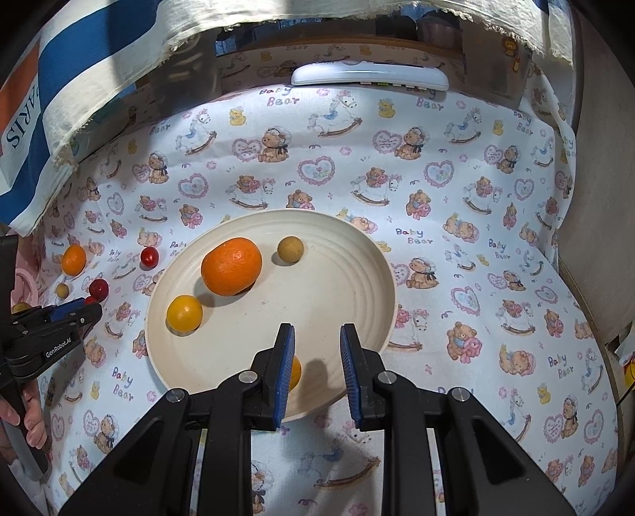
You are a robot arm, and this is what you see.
(1) Does the gap between the lens and the cream plate located at [318, 302] exceed 8.4 centimeters? True or false?
Solution: True
(2) Let me check the distance from the yellow fruit located at [183, 314] to the white remote control located at [369, 76]. [centimeters] A rough figure will do.
Solution: Roughly 24 centimeters
(3) Determine whether the yellow fruit located at [183, 314] or the brown fruit located at [291, 250] is closer to the camera.
Solution: The yellow fruit
